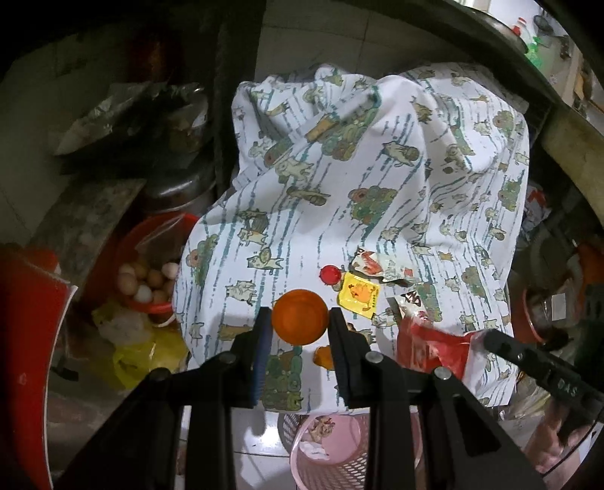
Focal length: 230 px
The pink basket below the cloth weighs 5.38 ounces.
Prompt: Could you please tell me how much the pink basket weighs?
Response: 5.38 ounces

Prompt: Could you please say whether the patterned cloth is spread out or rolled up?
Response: Spread out, with some wrinkles

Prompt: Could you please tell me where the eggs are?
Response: The eggs are in a red container to the left of the patterned cloth.

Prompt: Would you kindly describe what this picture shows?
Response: A black gripper reaches over a white patterned cloth with small colourful items and wrappers on it, in a cluttered space with containers around it.

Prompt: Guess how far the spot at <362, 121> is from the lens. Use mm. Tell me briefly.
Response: Measured from the camera, the spot at <362, 121> is 200 millimeters away.

